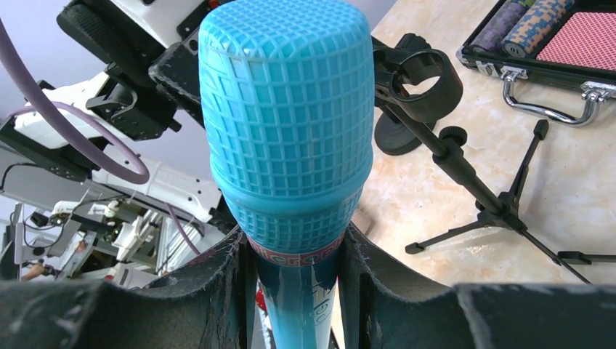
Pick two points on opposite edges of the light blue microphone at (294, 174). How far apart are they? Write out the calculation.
True size ~ 4.2 cm
Edges: (213, 174), (367, 174)
Size in the image = 367 - 213 = 154 px
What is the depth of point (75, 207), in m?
0.79
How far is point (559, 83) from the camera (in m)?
0.34
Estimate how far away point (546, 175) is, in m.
0.33
